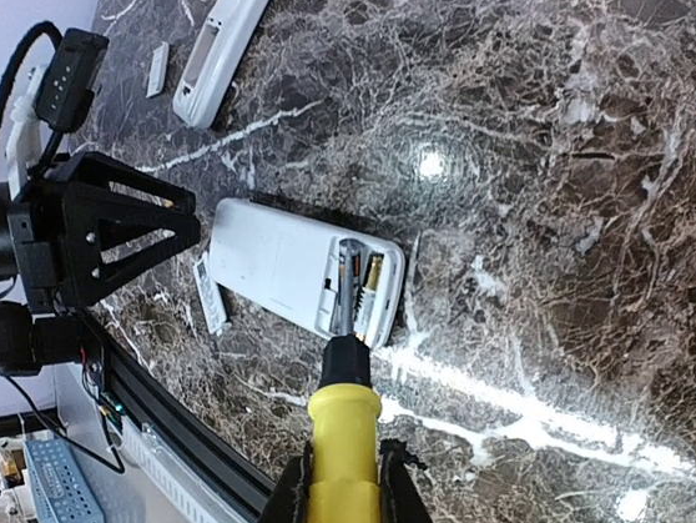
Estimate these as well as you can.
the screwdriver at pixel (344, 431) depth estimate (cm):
8.9
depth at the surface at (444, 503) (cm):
18.4
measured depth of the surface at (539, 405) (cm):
15.8
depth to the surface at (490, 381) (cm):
17.2
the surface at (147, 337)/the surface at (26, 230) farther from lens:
surface at (147, 337)
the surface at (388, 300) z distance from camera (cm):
19.3
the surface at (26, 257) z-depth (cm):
17.2
